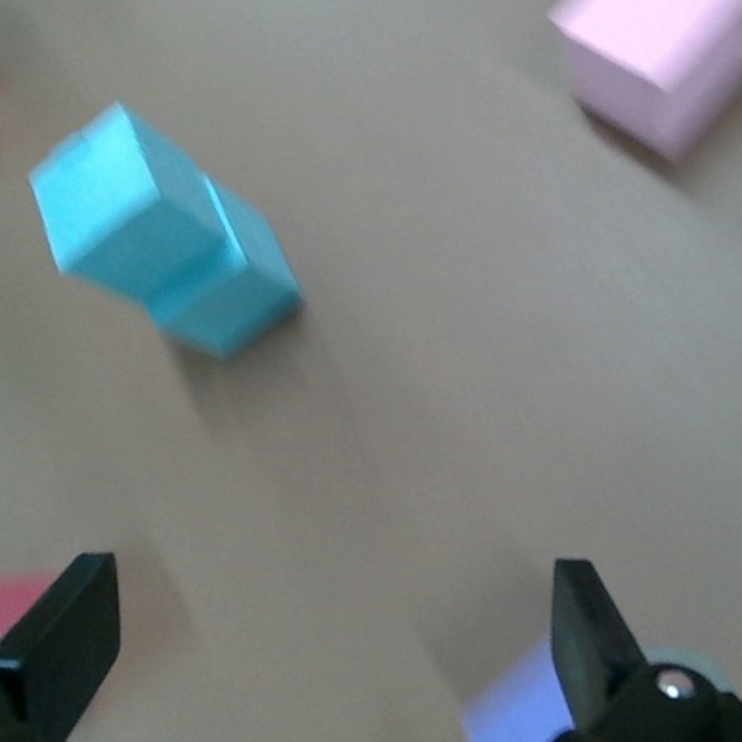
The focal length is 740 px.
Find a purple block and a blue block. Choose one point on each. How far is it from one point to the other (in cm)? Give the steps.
Purple block: at (656, 23), depth ≈ 32.4 cm
Blue block: at (132, 220), depth ≈ 33.1 cm
Difference in the image plane ≈ 24.8 cm
Depth difference = 33.1 − 32.4 = 0.7 cm
Straight-line distance = √(difference in the image plane² + depth difference²) = √(24.8² + 0.7²) = 24.8 cm
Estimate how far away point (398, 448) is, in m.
0.373
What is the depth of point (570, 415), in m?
0.344
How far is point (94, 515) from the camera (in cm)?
43.8
